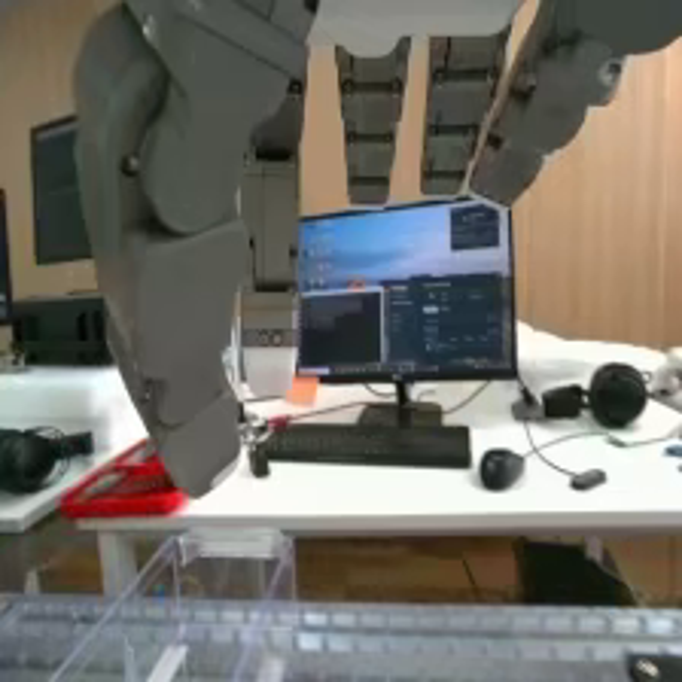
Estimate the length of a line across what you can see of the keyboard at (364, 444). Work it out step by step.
Real size ≈ 43.4 cm
Opposite edges: (263, 442), (470, 448)
Size in the image = √((470 − 263)² + (448 − 442)²) = 207 px
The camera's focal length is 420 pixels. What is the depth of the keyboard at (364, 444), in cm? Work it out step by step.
Depth = focal length × real size / size in the image = 420 × 43.4 / 207 = 88.1 cm
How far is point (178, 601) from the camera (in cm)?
34.1
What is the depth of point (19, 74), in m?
2.80
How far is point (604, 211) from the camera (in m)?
2.29
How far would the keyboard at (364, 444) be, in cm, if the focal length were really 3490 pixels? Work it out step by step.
Depth = focal length × real size / size in the image = 3490 × 43.4 / 207 = 731.7 cm
